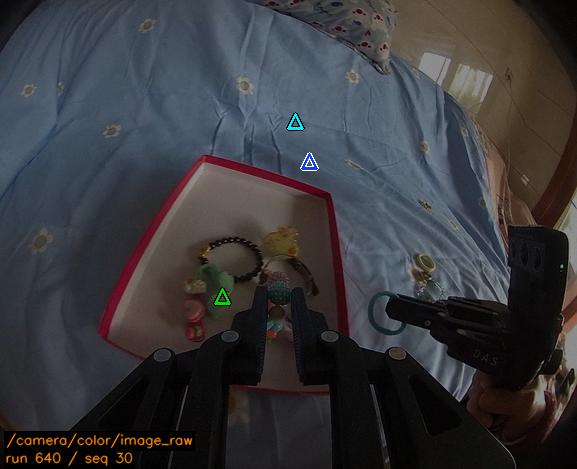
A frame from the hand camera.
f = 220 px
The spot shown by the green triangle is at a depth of 18.8 centimetres.
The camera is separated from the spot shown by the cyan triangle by 50.0 centimetres.
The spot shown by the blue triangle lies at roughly 44.5 centimetres from the camera.
